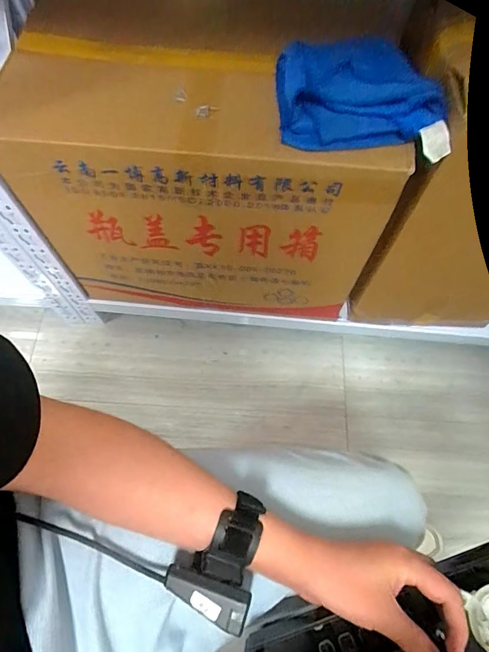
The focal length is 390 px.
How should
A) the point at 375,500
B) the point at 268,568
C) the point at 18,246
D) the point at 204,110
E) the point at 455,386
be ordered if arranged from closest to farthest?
the point at 268,568 < the point at 375,500 < the point at 204,110 < the point at 18,246 < the point at 455,386

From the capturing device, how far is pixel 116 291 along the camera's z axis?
87.6 cm

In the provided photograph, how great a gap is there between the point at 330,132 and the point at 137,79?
31.9 centimetres

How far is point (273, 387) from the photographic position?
99.6cm

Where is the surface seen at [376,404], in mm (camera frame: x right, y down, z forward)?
(334, 198, 993)

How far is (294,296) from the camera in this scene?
0.817 m

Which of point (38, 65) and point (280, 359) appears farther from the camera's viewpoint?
point (280, 359)

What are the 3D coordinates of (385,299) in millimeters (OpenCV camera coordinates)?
(299, -55, 831)

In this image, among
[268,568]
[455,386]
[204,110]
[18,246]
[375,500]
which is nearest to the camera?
[268,568]

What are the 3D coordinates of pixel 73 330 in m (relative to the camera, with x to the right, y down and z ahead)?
(-0.458, 0.012, 1.050)

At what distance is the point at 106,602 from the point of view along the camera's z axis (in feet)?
1.075

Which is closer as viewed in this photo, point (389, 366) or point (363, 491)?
point (363, 491)

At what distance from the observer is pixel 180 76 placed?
58.5 cm

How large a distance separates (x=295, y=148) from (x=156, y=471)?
1.350ft

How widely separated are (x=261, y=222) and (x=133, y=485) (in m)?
0.431

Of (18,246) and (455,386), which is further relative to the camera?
(455,386)

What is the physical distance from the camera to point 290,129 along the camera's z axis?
49.7cm

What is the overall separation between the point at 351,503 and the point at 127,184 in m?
0.494

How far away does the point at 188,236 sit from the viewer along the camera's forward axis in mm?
657

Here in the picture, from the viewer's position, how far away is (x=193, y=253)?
701 mm

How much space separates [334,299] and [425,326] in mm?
263

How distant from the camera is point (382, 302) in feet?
2.755

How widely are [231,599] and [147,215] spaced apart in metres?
0.518
